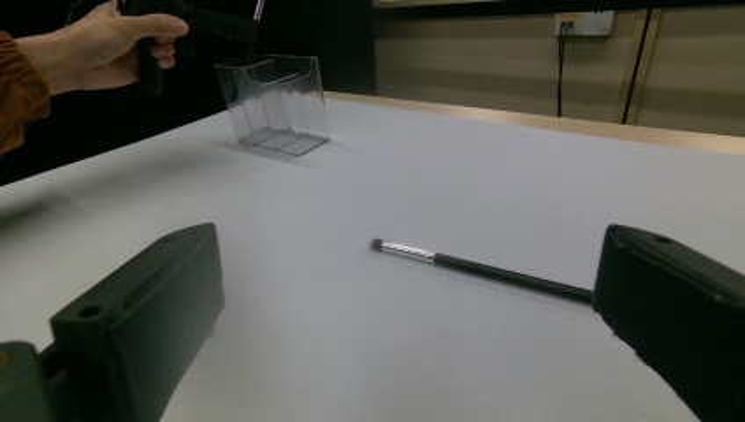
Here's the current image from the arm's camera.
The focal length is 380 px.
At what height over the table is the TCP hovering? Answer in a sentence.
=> To bring its tips level with the table, the hand must descend 10.5cm.
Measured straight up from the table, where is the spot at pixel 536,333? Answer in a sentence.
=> Relative to the table, the height of the spot at pixel 536,333 is 0.0cm.
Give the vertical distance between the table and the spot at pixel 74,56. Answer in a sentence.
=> The spot at pixel 74,56 is 13.9cm above the table.
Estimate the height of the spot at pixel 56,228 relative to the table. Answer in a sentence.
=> The spot at pixel 56,228 is 0.0cm above the table.
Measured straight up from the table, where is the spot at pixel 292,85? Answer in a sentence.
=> The spot at pixel 292,85 is 8.0cm above the table.
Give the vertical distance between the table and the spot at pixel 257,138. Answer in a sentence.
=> Measured up from the table, the spot at pixel 257,138 is at 1.5cm.
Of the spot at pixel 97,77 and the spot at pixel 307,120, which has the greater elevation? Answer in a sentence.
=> The one that's higher is the spot at pixel 97,77.
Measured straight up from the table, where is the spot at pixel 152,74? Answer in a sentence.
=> Relative to the table, the height of the spot at pixel 152,74 is 10.7cm.
